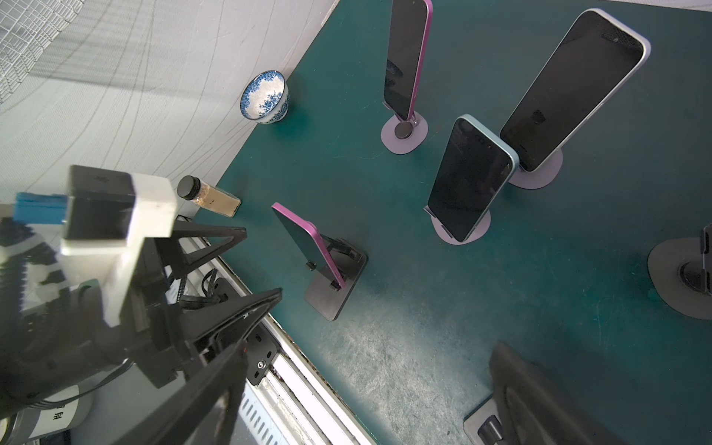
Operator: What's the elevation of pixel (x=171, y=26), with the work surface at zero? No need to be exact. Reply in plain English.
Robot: Its height is 22 cm.
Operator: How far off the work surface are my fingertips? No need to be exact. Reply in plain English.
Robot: The tips are 29 cm up.
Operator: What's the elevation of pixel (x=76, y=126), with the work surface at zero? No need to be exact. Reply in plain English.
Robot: It's 23 cm up.
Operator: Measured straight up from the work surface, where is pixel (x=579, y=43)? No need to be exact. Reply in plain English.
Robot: Its height is 16 cm.
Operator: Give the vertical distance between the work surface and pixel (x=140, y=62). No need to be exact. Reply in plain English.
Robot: Its height is 22 cm.
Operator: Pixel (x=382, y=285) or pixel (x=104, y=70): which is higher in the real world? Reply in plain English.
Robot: Pixel (x=104, y=70) is higher.
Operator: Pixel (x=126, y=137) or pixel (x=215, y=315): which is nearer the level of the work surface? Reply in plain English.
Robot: It's pixel (x=126, y=137).
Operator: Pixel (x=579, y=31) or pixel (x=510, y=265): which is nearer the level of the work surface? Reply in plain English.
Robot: Pixel (x=510, y=265) is lower.
